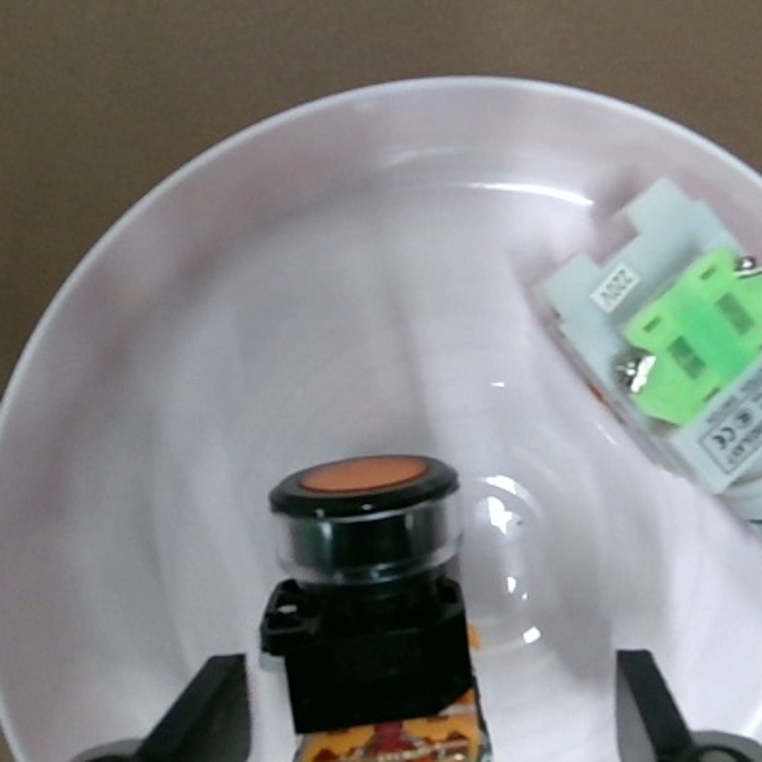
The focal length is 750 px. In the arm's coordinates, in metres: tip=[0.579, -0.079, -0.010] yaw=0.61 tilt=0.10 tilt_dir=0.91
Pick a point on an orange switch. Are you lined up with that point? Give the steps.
Orange switch: at (366, 634)
Going straight down, the gripper lands at: (430, 676)
Gap right in the picture ≈ -0.012 m
Gap up in the picture ≈ 0.023 m
Picture right, in the arm's axes = (cos(yaw), sin(yaw)) = (cos(0.61), sin(0.61)) = (0.820, 0.573)
Picture up, in the arm's axes = (-sin(yaw), cos(yaw)) = (-0.573, 0.820)
Move = gap right × picture right + gap up × picture up = -0.012 × (0.820, 0.573) + 0.023 × (-0.573, 0.820) = (-0.023, 0.012) m
Target = tip + move = (0.579, -0.079) + (-0.023, 0.012) = (0.556, -0.067) m
Length of the move = √((-0.023)² + 0.012²) = 0.026 m
Lined up (within 0.02 m)? 0.026 ≥ 0.02, so no
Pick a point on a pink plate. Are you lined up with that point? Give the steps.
Pink plate: at (228, 366)
Going straight down, the gripper lands at: (430, 676)
Gap right in the picture ≈ -0.040 m
Gap up in the picture ≈ 0.069 m
Picture right, in the arm's axes = (cos(yaw), sin(yaw)) = (cos(0.61), sin(0.61)) = (0.820, 0.573)
Picture up, in the arm's axes = (-sin(yaw), cos(yaw)) = (-0.573, 0.820)
Move = gap right × picture right + gap up × picture up = -0.040 × (0.820, 0.573) + 0.069 × (-0.573, 0.820) = (-0.072, 0.034) m
Target = tip + move = (0.579, -0.079) + (-0.072, 0.034) = (0.507, -0.045) m
Length of the move = √((-0.072)² + 0.034²) = 0.080 m
Lined up (within 0.02 m)? 0.080 ≥ 0.02, so no
